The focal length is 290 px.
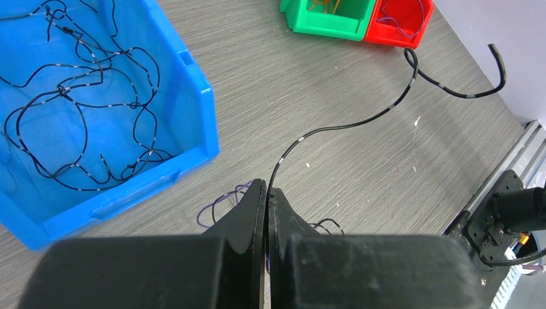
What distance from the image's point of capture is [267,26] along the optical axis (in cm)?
42.0

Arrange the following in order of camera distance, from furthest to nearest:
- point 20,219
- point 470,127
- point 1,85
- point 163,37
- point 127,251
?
point 470,127 → point 1,85 → point 163,37 → point 20,219 → point 127,251

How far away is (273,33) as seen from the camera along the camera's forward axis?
1.375 ft

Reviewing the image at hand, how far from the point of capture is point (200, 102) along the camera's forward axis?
8.80 inches

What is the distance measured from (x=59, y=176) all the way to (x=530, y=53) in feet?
2.70

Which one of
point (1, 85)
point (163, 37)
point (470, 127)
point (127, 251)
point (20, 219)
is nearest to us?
point (127, 251)

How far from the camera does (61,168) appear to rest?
25.9 cm

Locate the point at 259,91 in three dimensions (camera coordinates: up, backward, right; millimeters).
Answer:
(81, -376, -18)

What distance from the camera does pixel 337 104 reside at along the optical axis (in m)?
0.42

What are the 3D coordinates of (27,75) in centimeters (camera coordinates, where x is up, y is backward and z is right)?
(7.5, -27.4, -23.2)

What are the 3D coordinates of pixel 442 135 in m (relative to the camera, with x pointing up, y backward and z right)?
(0.033, -0.496, 0.288)

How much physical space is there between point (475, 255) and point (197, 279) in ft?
1.70

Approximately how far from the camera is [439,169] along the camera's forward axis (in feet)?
1.52

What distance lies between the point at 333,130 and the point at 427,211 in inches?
7.23

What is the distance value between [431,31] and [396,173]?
0.36 metres

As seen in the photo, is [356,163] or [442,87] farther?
[442,87]

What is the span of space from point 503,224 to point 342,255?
0.56 meters

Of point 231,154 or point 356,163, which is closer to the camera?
point 231,154

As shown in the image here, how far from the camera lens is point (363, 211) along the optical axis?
379 millimetres

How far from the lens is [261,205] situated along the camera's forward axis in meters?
0.11

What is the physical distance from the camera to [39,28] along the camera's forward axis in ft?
0.96

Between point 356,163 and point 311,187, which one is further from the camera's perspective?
point 356,163

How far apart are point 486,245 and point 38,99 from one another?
588 millimetres
